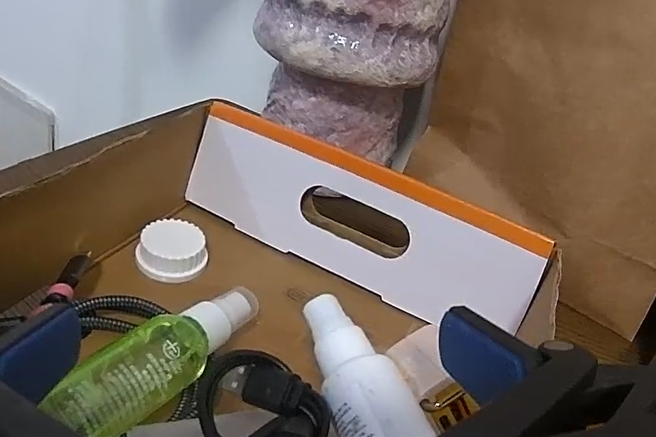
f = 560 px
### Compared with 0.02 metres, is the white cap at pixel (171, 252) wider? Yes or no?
yes

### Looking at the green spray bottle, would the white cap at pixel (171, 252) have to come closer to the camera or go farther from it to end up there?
closer

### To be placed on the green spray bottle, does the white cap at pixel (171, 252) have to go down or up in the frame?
down

